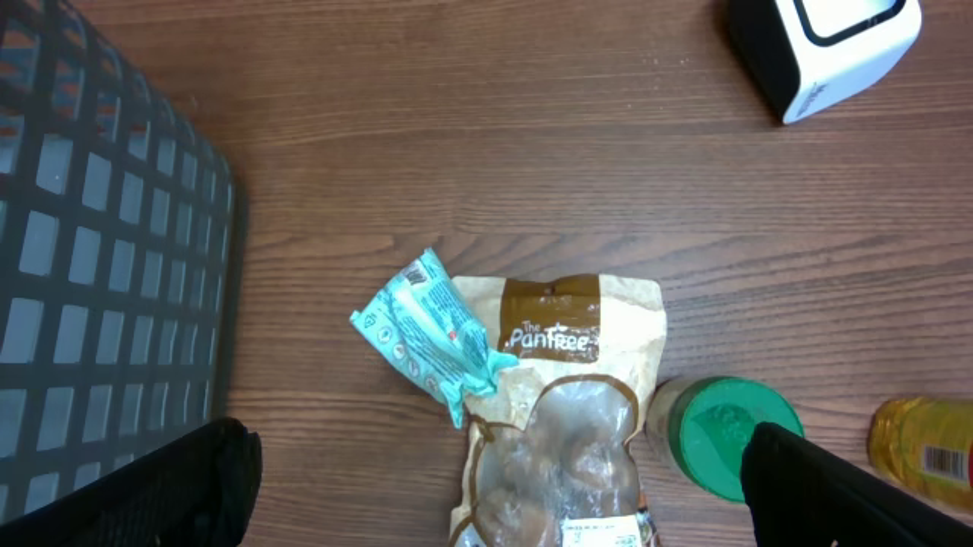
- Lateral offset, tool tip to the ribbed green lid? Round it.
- 5 inches to the right.
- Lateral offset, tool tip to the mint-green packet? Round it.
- 2 inches to the left.
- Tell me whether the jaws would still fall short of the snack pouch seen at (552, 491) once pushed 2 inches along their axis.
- Yes.
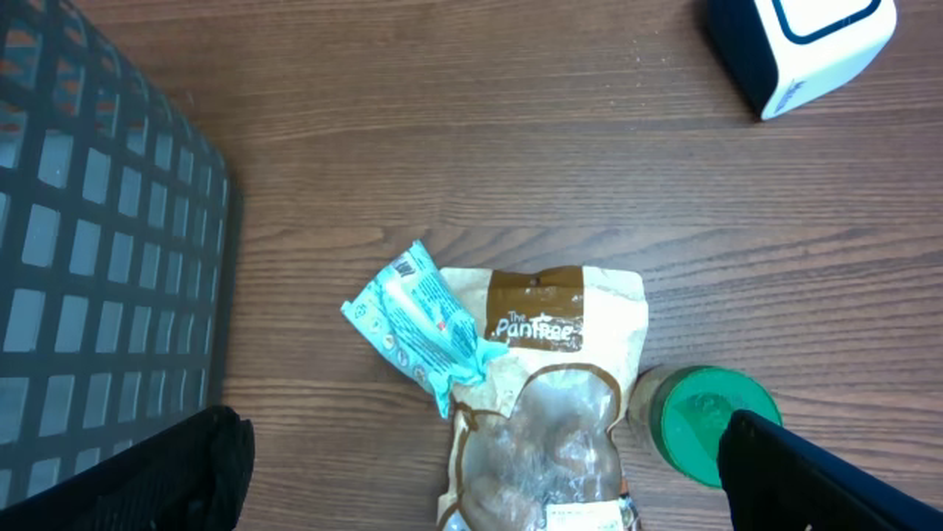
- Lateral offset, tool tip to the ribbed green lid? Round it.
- 5 inches to the right.
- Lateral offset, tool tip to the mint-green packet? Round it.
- 2 inches to the left.
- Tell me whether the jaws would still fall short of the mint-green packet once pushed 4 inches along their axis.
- Yes.
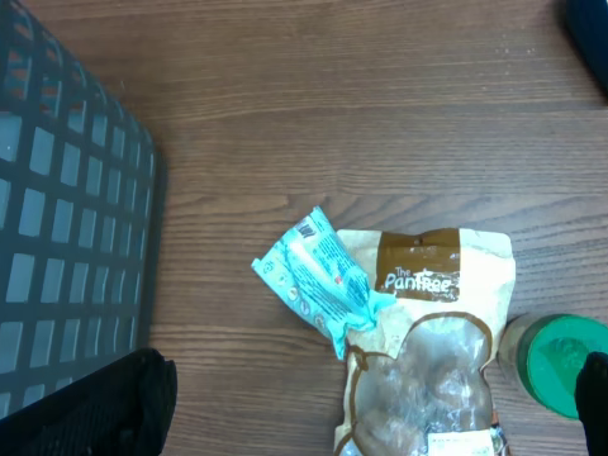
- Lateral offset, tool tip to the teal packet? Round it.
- 2 inches to the left.
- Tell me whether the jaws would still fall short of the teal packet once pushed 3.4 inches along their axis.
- Yes.
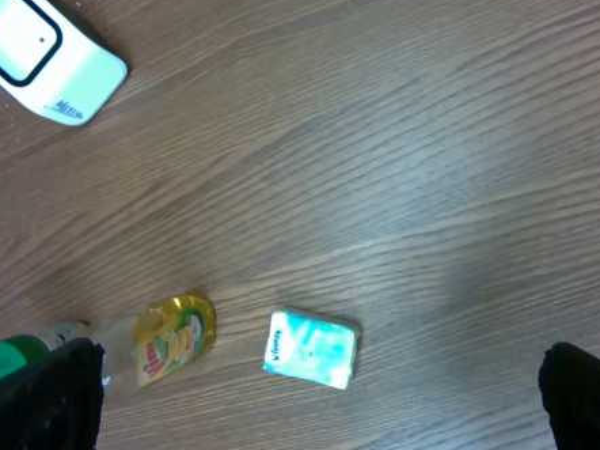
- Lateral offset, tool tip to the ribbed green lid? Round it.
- 11 inches to the left.
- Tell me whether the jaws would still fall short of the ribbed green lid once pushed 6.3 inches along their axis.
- Yes.
